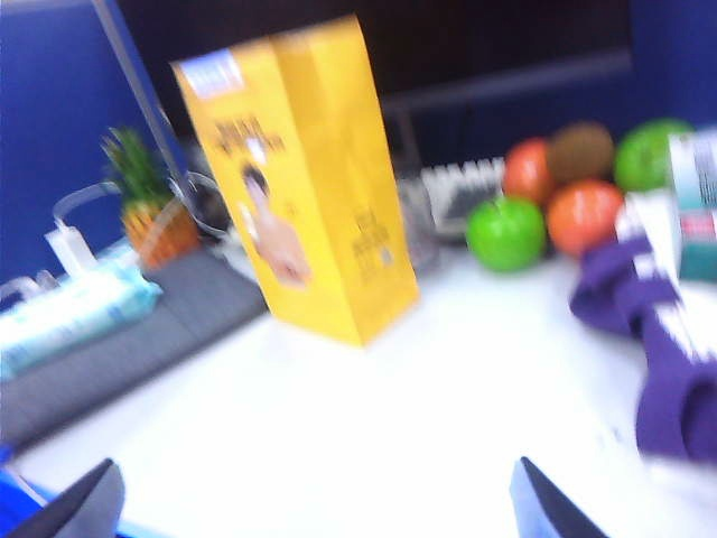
depth at the spot at (197,324) (cm) ... 58.4
true distance the spot at (159,409) to the spot at (232,90) (cm) ... 30.7
the spot at (232,90) camera depth (cm) ... 42.1
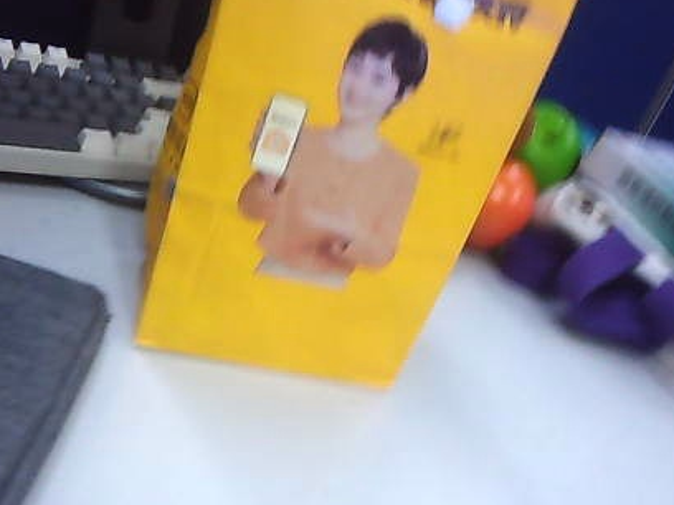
depth at the spot at (205,114) (cm) ... 32.9
true distance the spot at (32,66) to the spot at (564,390) (cm) ... 43.1
the spot at (85,443) camera depth (cm) ... 31.7
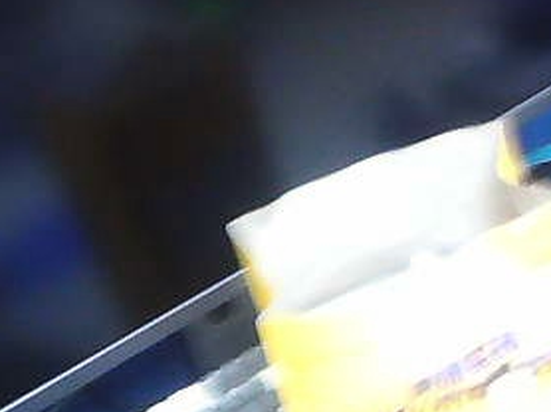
depth at the spot at (282,107) (cm) ... 57.7
true distance the spot at (153,167) to the spot at (282,107) (cm) ... 9.3
the spot at (10,111) camera depth (cm) ... 49.5
